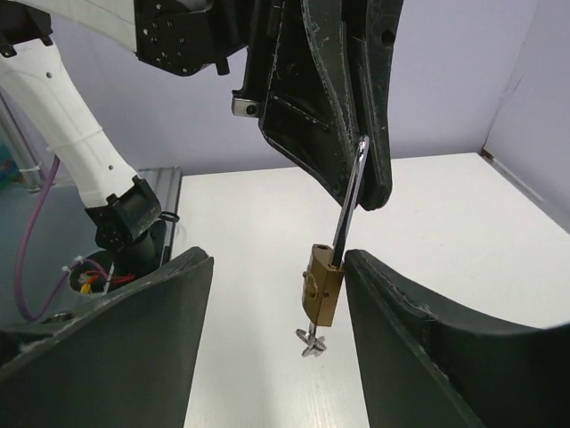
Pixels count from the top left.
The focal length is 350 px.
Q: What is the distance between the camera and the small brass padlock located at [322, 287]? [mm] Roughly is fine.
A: 143 mm
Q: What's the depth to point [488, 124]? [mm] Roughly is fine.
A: 826 mm
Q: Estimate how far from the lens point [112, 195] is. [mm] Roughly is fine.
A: 442 mm
